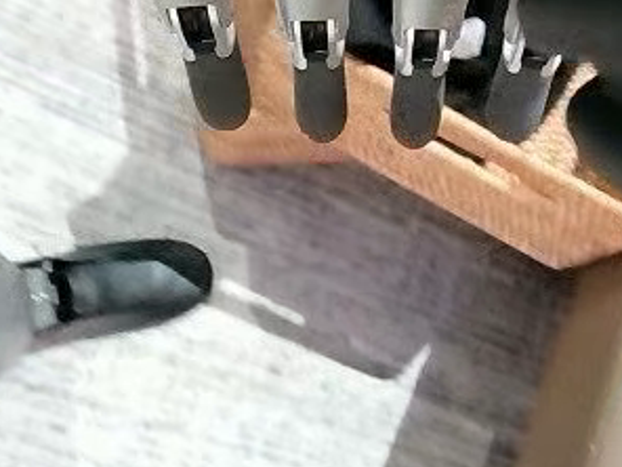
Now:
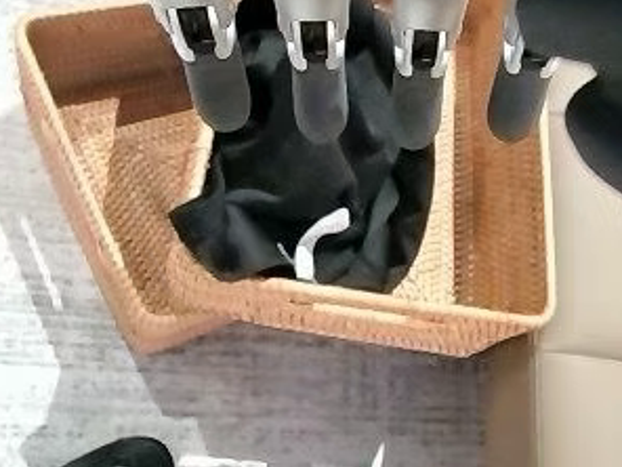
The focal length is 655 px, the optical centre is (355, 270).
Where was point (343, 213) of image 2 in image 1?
[478, 25]
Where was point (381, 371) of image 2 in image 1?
[450, 272]
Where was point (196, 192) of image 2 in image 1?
out of view
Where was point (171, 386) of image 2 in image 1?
[231, 205]
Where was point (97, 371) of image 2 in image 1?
[163, 163]
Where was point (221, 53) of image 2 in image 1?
on the gripper
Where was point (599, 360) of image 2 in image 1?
out of view
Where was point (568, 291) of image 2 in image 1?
out of view
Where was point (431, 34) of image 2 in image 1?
on the gripper
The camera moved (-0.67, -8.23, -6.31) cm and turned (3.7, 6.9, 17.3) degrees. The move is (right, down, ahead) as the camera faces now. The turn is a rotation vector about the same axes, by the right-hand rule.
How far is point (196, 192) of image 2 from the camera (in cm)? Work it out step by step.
Same point in image 1: out of view, so can't triangulate
Depth ≈ 41.7 cm
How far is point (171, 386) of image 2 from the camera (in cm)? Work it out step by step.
Same point in image 1: (231, 205)
Lens distortion: small
Corrected for the turn = (231, 205) rotated by (-3.7, -6.9, -17.3) degrees = (141, 299)
Parallax in y = 299 - 386 = -87 px
Pixels from centre = 299 - 270 = 29 px
Depth = (focal length * move down - pixels from centre * move ahead) / parallax = (655 * (-8.23) - 29 * (-6.31)) / (-87) = (-5390.65 - (-182.99)) / (-87) = -5207.66 / (-87) = 59.9 cm
